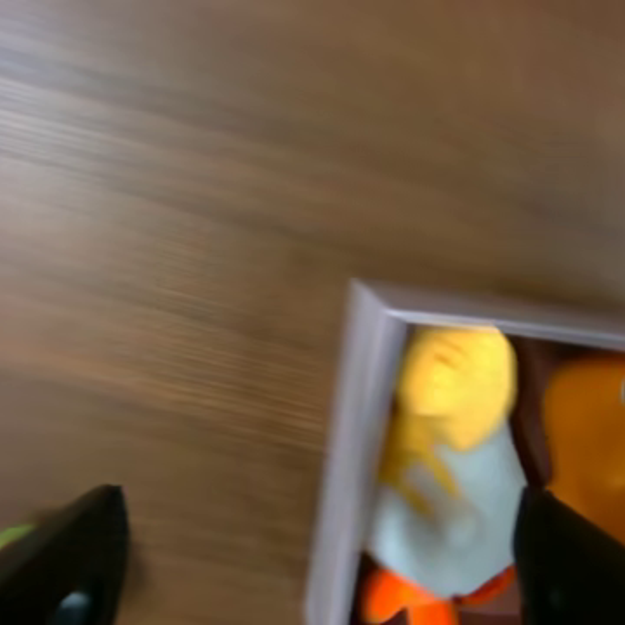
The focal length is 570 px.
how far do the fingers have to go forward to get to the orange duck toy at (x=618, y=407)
roughly 0.144 m
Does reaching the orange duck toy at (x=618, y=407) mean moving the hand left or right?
right
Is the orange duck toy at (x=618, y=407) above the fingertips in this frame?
yes
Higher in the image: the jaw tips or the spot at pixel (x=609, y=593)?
the jaw tips
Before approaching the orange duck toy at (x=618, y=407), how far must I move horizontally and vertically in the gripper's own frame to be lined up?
0.137 m to the right / 0.081 m down
